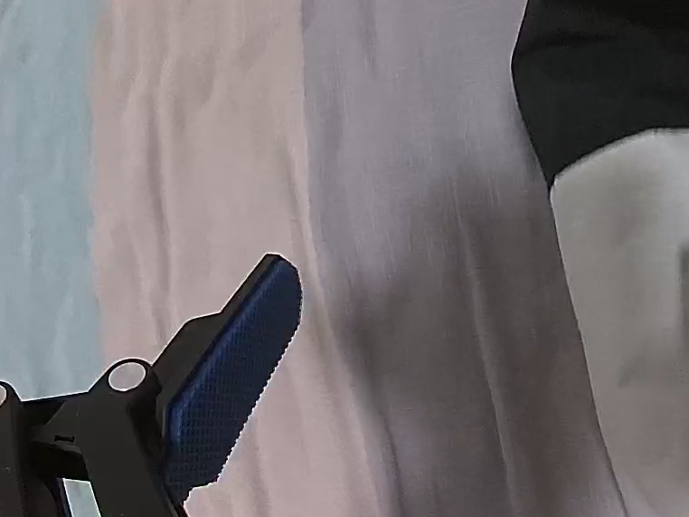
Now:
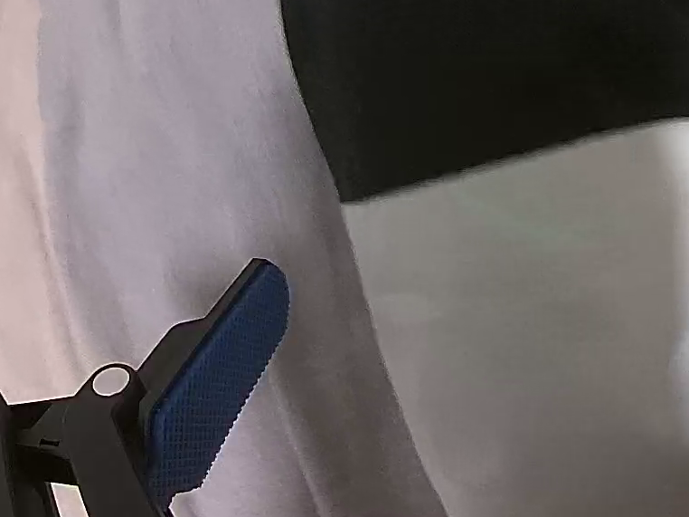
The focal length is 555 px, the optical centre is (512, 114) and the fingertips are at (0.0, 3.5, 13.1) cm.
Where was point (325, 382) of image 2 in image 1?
[517, 326]
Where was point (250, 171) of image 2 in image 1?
[481, 179]
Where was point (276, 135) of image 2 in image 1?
[504, 156]
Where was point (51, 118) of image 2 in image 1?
[316, 131]
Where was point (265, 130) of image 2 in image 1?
[495, 153]
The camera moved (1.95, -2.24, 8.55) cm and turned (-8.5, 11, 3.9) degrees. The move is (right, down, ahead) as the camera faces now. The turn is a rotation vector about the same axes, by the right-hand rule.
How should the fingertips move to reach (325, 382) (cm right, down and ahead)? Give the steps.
Match in image 1: (517, 326)
Lens distortion: too large to triangulate
Depth ≈ 14.4 cm
Right of the camera ≈ -5.5 cm
Down from the camera ≈ 7.9 cm
From the fingertips = (right, down, depth) - fingertips = (-5.5, 7.9, 14.4) - (0.0, 3.5, 13.1) = (-5.5, 4.4, 1.3) cm
Between the fingers? no
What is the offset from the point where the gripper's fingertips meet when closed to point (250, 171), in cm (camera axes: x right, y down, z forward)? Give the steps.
Match in image 1: (481, 179)
Lens distortion: too large to triangulate
Depth ≈ 15.3 cm
Right of the camera ≈ -7.9 cm
Down from the camera ≈ 1.7 cm
From the fingertips = (right, down, depth) - fingertips = (-7.9, 1.7, 15.3) - (0.0, 3.5, 13.1) = (-7.9, -1.8, 2.2) cm
Between the fingers? no
